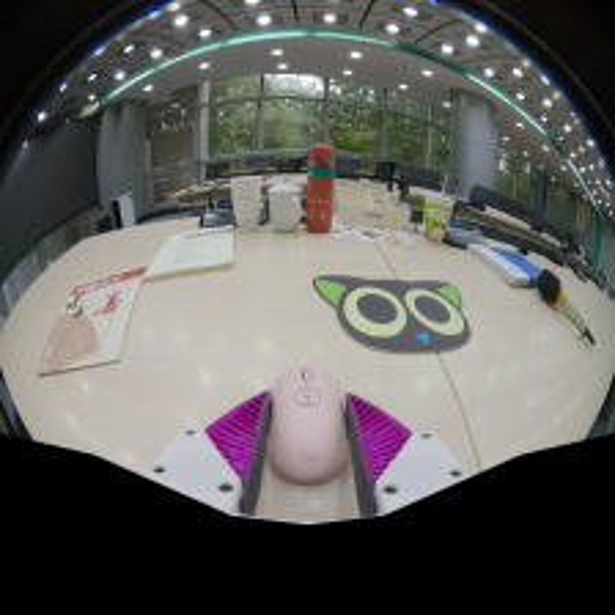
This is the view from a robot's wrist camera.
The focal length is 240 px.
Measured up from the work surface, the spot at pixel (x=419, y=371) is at 0 mm.
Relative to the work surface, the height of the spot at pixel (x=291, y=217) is 41 mm.
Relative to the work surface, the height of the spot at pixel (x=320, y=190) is 107 mm.
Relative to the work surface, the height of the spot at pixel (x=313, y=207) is 65 mm.
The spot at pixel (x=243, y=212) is 55 mm above the work surface.
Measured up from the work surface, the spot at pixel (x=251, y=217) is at 41 mm.
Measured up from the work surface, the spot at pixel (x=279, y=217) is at 41 mm.
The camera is 185 mm above the work surface.
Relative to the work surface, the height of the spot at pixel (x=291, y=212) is 54 mm.
